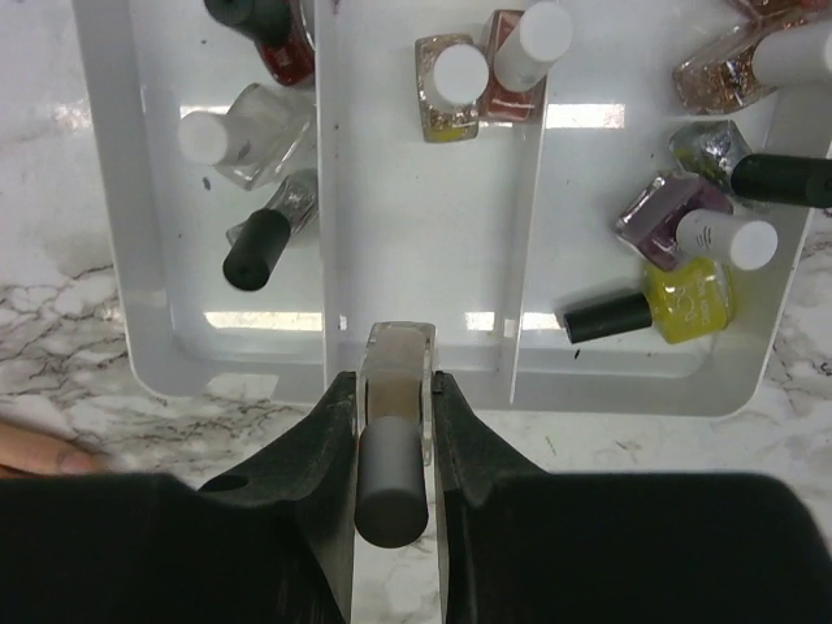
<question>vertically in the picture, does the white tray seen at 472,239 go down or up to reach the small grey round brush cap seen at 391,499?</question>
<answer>down</answer>
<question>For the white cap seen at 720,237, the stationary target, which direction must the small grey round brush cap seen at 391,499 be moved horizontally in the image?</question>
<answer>right</answer>
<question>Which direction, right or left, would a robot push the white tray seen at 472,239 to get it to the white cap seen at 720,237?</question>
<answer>right</answer>
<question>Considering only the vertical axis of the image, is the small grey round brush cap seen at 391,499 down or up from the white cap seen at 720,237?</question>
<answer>down</answer>
